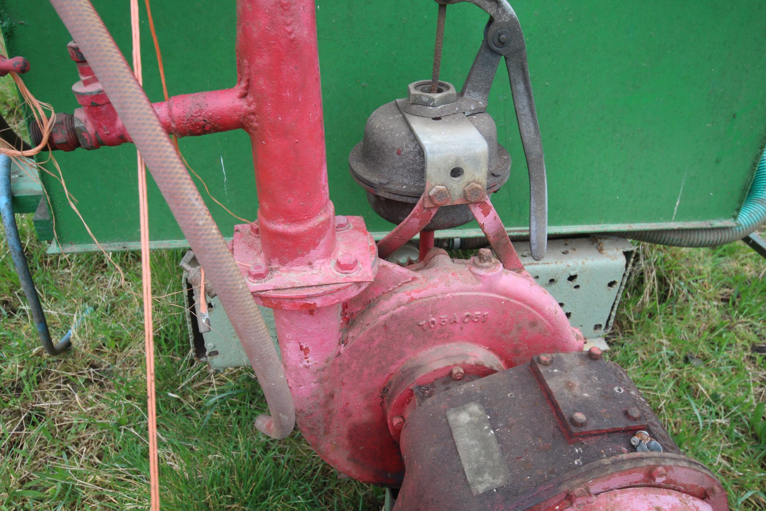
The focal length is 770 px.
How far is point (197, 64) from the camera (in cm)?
147.4
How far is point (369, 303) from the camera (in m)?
1.270
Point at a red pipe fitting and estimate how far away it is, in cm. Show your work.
Pixel: (113, 129)
Edges: (33, 124), (247, 110)
Apparent size = √((247 - 33)² + (124 - 110)²) = 214 px
Physical size ≈ 28.0 cm
Distance from the camera = focal length · physical size / apparent size = 770 · 28.0 / 214 = 100.7 cm
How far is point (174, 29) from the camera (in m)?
1.437
